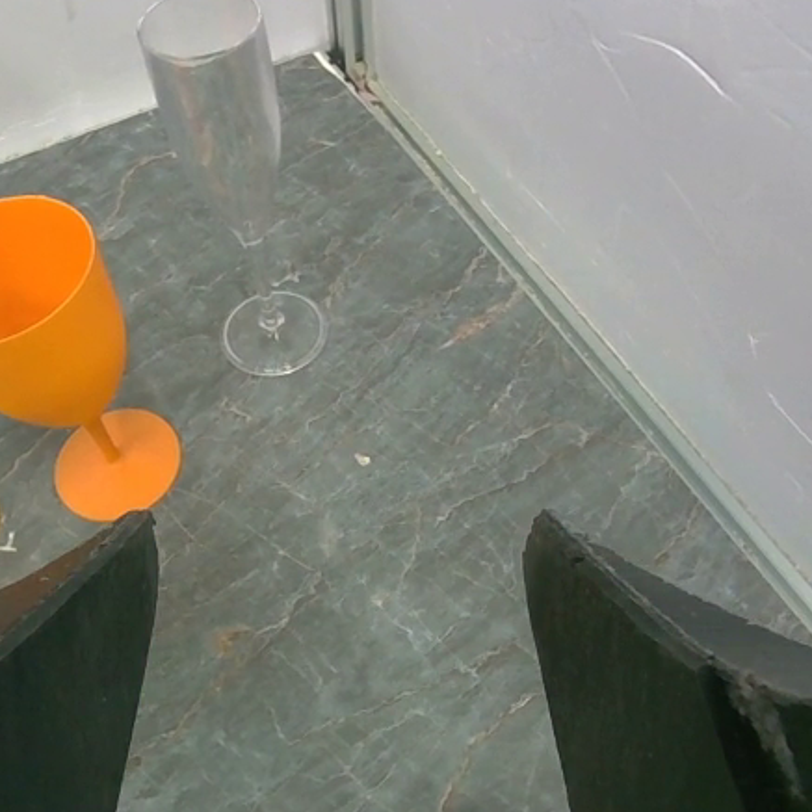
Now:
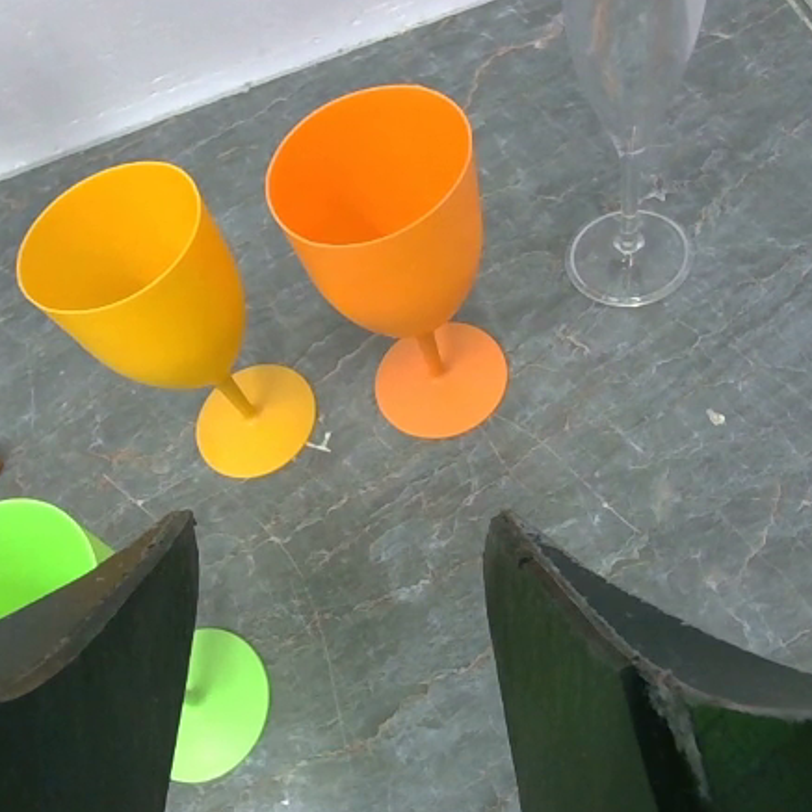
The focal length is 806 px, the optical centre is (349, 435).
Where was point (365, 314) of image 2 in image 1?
[19, 408]
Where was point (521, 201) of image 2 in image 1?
[175, 293]
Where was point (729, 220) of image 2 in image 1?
[352, 293]
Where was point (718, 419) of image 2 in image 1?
[364, 460]
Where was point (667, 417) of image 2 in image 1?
[323, 465]
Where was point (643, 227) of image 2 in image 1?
[282, 306]
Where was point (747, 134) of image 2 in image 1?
[357, 223]
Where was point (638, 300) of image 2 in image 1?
[288, 368]
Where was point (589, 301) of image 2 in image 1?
[246, 375]
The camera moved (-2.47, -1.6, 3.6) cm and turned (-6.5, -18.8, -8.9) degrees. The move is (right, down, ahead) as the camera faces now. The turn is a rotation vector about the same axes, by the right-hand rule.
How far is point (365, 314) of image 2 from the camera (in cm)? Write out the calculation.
In image 1: (19, 408)
Lens distortion: small
With the camera's turn undone = (19, 408) rotated by (6.5, 18.8, 8.9) degrees = (312, 292)
Parallax in x = 312 - 365 = -53 px
Pixels from centre = 312 - 349 = -37 px
Depth = (focal length * move right - pixels from centre * move ahead) / parallax = (806 * (-2.47) - (-37) * 3.6) / (-53) = (-1990.82 - (-133.2)) / (-53) = -1857.62 / (-53) = 35.0 cm
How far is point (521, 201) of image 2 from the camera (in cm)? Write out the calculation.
In image 1: (175, 293)
Lens distortion: small
With the camera's turn undone = (175, 293) rotated by (6.5, 18.8, 8.9) degrees = (472, 193)
Parallax in x = 472 - 521 = -49 px
Pixels from centre = 472 - 349 = 123 px
Depth = (focal length * move right - pixels from centre * move ahead) / parallax = (806 * (-2.47) - 123 * 3.6) / (-49) = (-1990.82 - 442.8) / (-49) = -2433.62 / (-49) = 49.7 cm
